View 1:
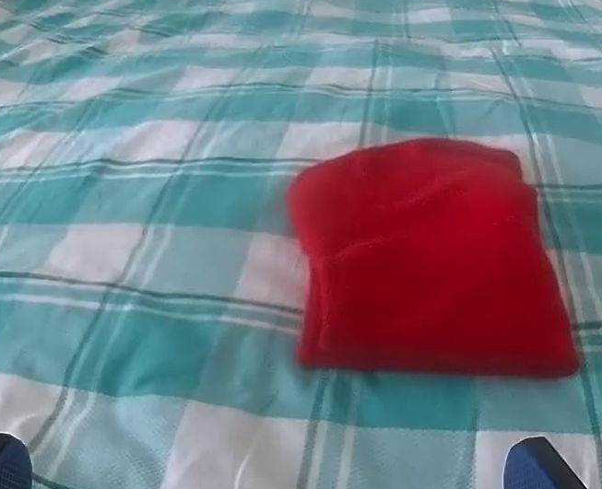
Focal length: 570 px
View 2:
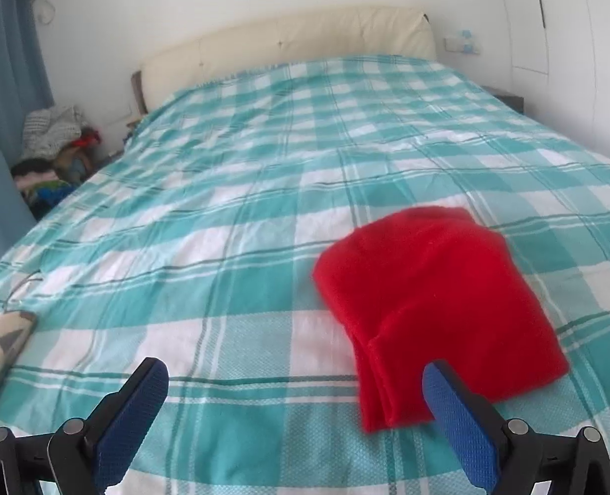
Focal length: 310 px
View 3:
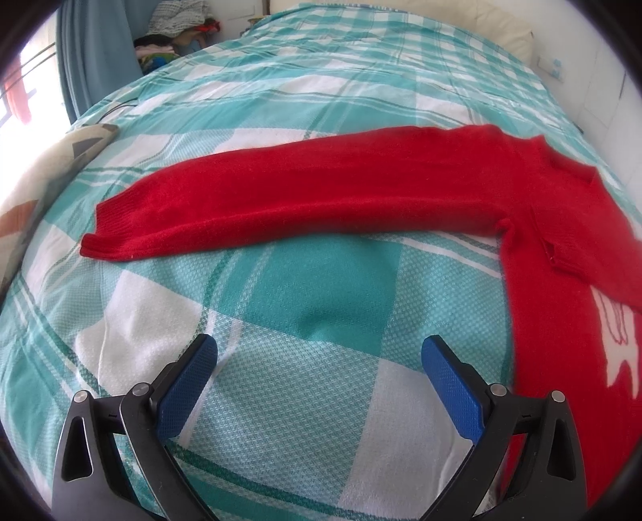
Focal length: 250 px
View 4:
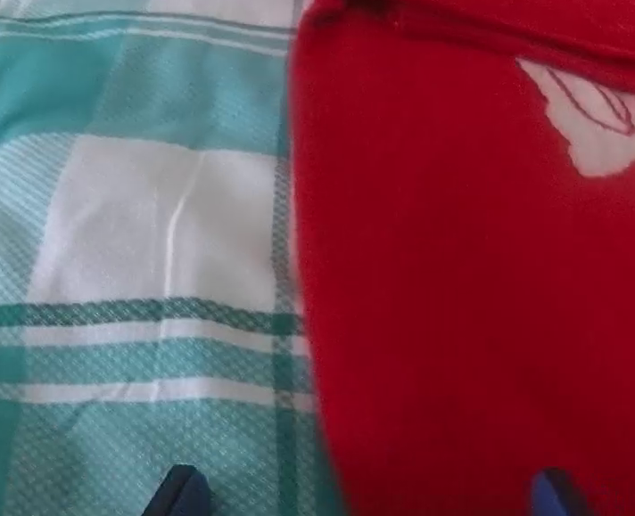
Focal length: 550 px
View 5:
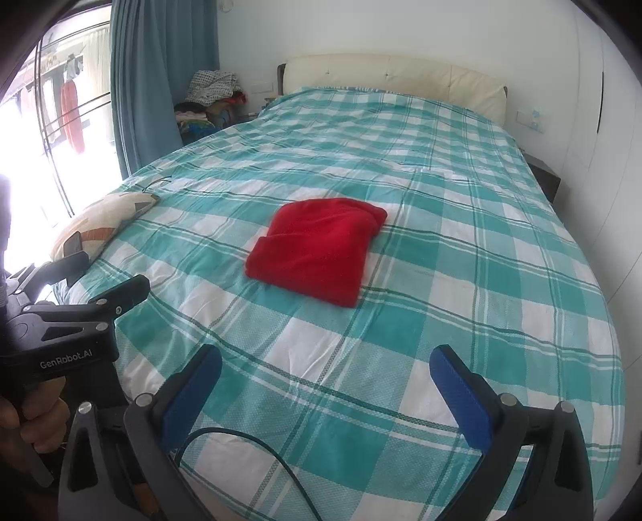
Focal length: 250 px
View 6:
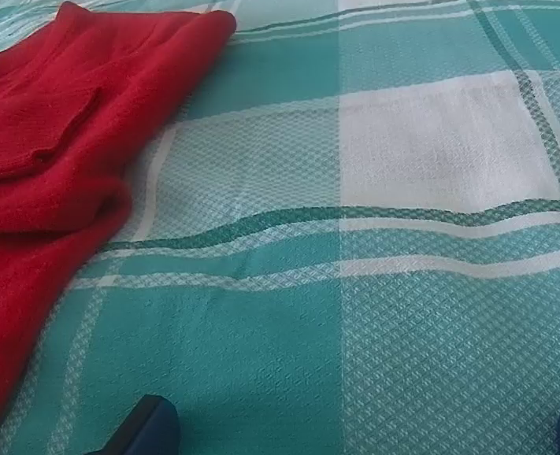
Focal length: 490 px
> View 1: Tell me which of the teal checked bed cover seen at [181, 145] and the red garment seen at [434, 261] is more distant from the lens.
the teal checked bed cover
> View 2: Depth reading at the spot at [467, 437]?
6.8 cm
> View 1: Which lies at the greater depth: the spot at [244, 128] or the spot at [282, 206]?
the spot at [244, 128]
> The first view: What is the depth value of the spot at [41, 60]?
83.5 cm
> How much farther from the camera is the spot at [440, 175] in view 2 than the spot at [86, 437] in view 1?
14.5 cm
